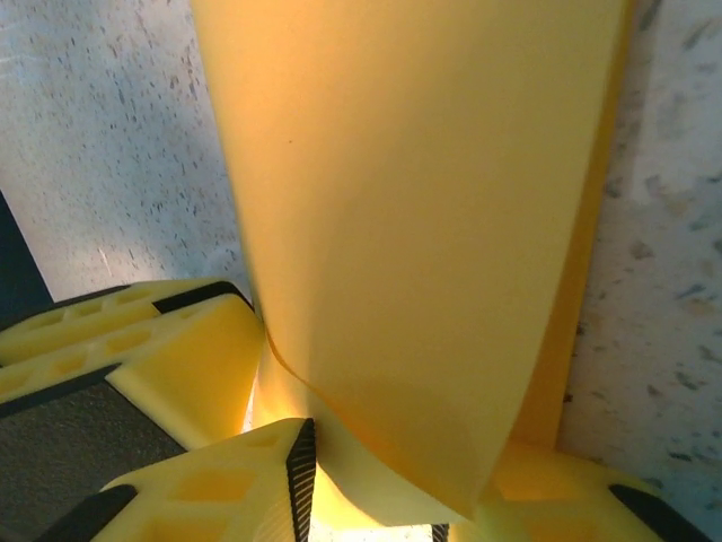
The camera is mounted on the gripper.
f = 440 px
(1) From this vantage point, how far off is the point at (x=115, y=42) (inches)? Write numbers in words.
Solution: six inches
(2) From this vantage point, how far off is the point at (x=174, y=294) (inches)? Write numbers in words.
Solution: five inches
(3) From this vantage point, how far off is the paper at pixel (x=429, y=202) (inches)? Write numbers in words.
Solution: three inches
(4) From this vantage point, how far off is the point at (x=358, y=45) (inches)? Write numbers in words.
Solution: three inches
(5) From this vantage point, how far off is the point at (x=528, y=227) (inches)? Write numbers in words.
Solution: three inches
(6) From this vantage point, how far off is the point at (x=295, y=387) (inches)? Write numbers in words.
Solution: five inches
